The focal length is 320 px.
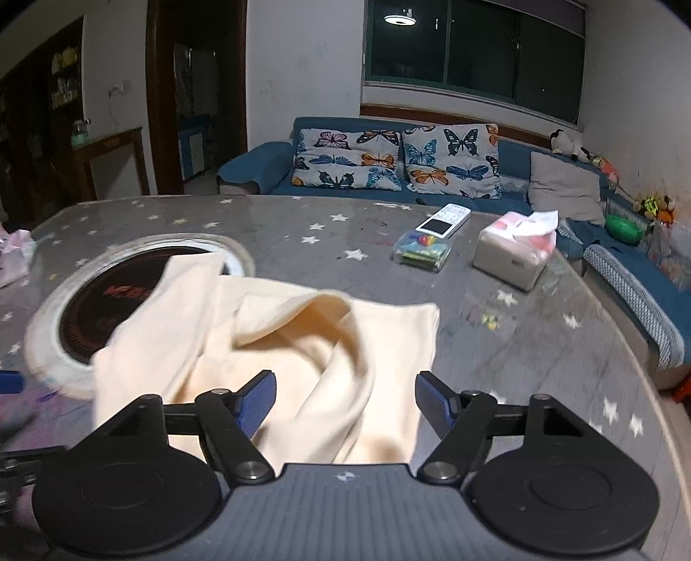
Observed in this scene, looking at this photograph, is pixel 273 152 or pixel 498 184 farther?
pixel 498 184

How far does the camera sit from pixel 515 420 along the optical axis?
0.252ft

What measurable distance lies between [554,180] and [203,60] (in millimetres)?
3949

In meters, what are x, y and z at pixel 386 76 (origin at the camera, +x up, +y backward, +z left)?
(1.867, -2.207, -0.342)

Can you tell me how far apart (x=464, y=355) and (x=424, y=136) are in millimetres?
1796

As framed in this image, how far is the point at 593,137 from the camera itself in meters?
1.920

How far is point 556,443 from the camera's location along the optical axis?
0.182 feet

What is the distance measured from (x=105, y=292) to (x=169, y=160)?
2.500m

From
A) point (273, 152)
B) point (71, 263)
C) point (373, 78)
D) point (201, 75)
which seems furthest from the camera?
point (201, 75)

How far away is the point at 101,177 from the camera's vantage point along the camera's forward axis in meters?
2.060

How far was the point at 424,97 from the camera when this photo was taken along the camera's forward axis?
2.054m

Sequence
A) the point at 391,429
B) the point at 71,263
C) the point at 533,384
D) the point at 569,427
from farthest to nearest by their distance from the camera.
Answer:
the point at 71,263 > the point at 533,384 > the point at 391,429 > the point at 569,427

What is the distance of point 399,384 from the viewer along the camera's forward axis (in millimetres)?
229

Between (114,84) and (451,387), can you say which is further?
(114,84)

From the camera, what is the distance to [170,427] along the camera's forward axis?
7.8cm

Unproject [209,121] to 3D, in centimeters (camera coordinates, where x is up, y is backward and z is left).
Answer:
(205.6, -305.9, 157.6)

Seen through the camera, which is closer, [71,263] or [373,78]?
[71,263]

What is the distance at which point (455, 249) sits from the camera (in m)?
0.428

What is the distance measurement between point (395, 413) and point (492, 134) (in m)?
1.990

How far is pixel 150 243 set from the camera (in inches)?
16.98

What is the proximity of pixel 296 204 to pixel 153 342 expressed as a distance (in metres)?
0.383

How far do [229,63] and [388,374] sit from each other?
4.084 meters

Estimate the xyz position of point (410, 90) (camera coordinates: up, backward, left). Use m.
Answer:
(1.590, -2.040, -0.495)
